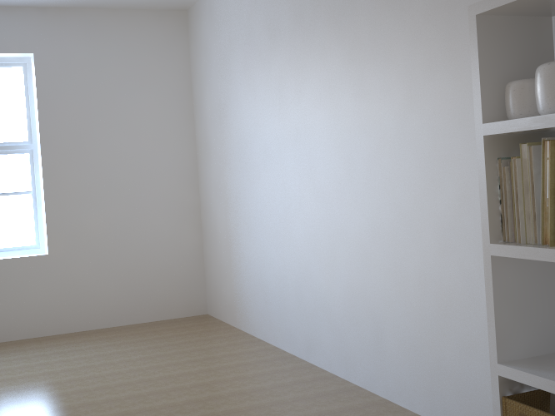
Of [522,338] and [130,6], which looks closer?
[522,338]

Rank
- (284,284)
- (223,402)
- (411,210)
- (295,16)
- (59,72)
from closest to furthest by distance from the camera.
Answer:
(411,210) < (223,402) < (295,16) < (284,284) < (59,72)

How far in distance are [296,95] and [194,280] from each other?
2.64 meters

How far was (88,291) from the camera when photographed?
251 inches

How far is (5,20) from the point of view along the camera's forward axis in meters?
6.08

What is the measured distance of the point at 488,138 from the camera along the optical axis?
2.52 m

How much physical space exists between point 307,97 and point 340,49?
500mm

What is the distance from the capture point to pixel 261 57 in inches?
203

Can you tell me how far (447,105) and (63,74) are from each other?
403cm

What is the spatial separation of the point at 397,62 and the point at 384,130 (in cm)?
35

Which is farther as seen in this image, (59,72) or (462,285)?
(59,72)

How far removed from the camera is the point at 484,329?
3.15 meters

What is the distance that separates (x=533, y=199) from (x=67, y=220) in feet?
15.4

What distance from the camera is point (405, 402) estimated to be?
378 cm

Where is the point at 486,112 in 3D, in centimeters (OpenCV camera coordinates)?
(71, -32, 252)

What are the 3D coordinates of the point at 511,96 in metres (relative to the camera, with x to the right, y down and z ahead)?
(0.77, -0.37, 2.46)

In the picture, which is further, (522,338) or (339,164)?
(339,164)

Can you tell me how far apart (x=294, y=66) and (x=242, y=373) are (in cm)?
197

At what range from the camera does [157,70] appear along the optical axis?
6.59m

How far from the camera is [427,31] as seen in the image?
3.35 meters

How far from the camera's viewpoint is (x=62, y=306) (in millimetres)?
6287

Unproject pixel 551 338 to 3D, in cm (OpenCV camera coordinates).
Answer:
(96, 46, 264)

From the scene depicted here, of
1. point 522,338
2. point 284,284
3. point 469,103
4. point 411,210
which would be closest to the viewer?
point 522,338
